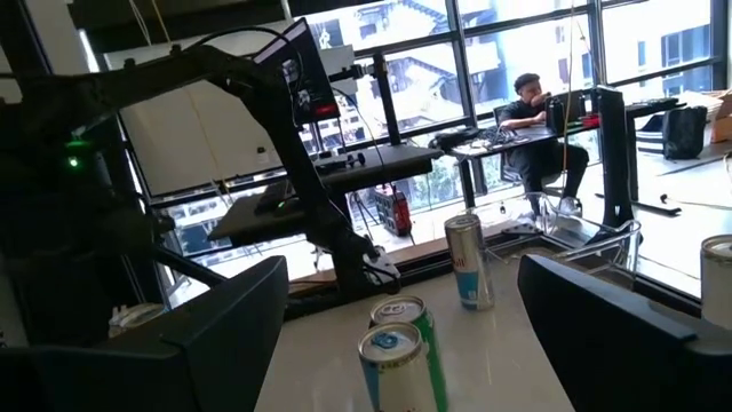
1. How far from the camera would you say the person at x=538, y=120 is?
Looks like 280 cm.
2. Any idea how far the person at x=538, y=120 is from the spot at x=581, y=152?
About 41 cm apart.
3. How much is the distance from the spot at x=431, y=109 to the spot at x=193, y=33?
Roughly 218 cm in a straight line.
4. Can you tell how far the spot at x=154, y=322 is from the camera?
The spot at x=154, y=322 sits about 7 cm away.
5. checking depth order, the spot at x=710, y=125 or the spot at x=581, y=152 nearer the camera?
It's the spot at x=581, y=152.
6. I want the one farther from the camera, the spot at x=177, y=174 or the spot at x=504, y=246.
My answer is the spot at x=177, y=174.
